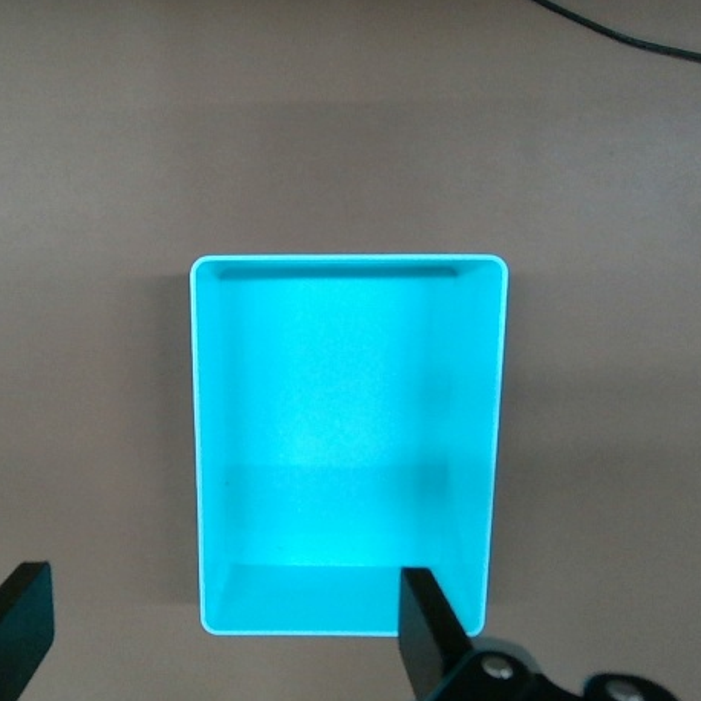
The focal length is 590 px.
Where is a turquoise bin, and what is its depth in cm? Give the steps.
Pixel: (346, 441)
Edges: (348, 256), (351, 636)
Size in pixels = sqrt((351 - 348)^2 + (636 - 256)^2) = 380 px
True size: about 33.1 cm
Depth = focal length * true size / size in pixels = 590 * 33.1 / 380 = 51.4 cm
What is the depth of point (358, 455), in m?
0.572
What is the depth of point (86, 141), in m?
0.536
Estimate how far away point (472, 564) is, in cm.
51.7
